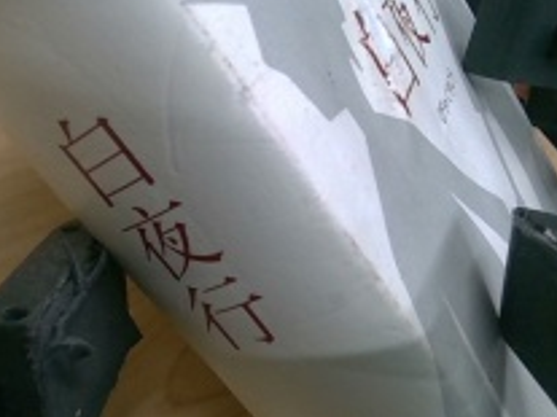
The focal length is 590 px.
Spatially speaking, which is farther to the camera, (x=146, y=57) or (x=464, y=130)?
(x=464, y=130)

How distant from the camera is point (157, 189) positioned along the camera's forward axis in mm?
72

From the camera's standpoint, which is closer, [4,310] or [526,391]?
[4,310]

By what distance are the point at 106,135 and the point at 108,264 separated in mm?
21

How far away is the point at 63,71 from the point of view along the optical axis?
67mm

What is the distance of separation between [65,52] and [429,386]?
0.210ft

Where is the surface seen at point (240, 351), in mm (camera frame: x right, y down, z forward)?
(-5, 20, 82)

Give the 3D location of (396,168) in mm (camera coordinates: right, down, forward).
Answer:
(18, -6, 91)

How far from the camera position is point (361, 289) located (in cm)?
7.6

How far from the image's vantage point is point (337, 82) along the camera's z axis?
3.36 inches

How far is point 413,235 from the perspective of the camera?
0.286ft

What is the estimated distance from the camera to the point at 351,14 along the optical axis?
0.316 feet

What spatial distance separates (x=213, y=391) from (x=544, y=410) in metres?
0.075

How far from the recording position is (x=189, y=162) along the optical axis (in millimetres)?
70

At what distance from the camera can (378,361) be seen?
0.261 ft

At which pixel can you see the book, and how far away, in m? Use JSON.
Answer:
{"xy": [248, 162], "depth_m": 0.070}

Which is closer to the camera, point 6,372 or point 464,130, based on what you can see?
point 6,372

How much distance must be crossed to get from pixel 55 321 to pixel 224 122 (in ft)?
0.101
